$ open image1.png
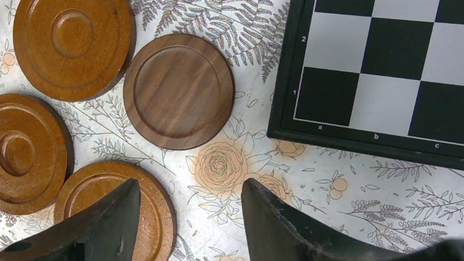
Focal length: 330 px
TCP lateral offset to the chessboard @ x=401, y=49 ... right: 5.2 inches
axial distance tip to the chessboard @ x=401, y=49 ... 3.8 inches
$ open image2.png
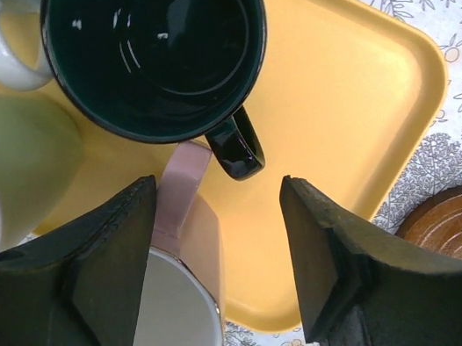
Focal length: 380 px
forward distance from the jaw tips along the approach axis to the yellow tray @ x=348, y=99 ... 3.3 inches
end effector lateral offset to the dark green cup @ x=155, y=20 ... left: 1.5 inches
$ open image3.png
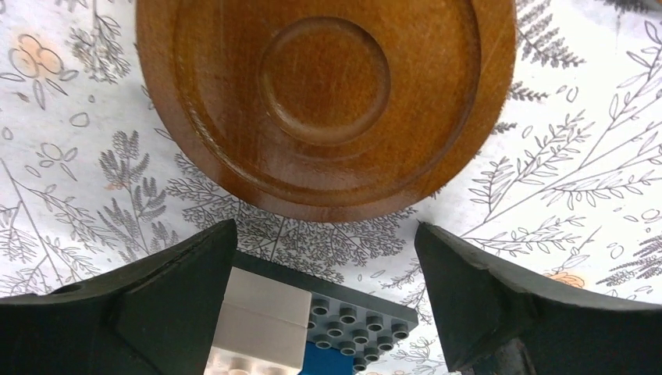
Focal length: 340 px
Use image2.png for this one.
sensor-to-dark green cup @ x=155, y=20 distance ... 7.7 inches
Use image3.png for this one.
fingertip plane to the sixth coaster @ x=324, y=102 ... 0.4 inches
